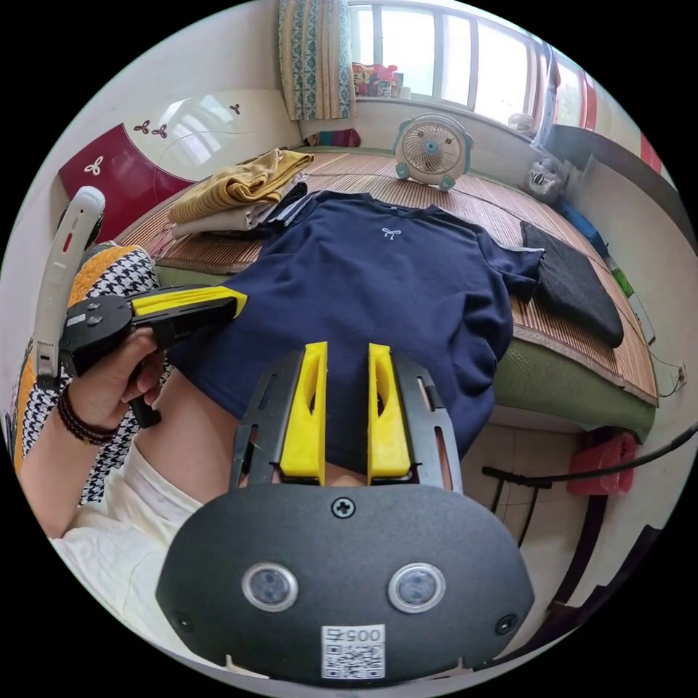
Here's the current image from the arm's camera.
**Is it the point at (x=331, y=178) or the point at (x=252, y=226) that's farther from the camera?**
The point at (x=331, y=178) is the farther one.

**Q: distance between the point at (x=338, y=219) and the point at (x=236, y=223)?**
24.7 cm

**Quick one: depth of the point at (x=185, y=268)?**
It's 41.1 cm away.

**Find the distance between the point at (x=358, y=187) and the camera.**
That's 58.8 cm.

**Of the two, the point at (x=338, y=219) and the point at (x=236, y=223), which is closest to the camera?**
Pretty sure it's the point at (x=236, y=223).

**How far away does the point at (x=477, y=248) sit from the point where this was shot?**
Close to 39.7 cm.

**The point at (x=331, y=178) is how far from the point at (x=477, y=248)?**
I'd say 68.1 cm.

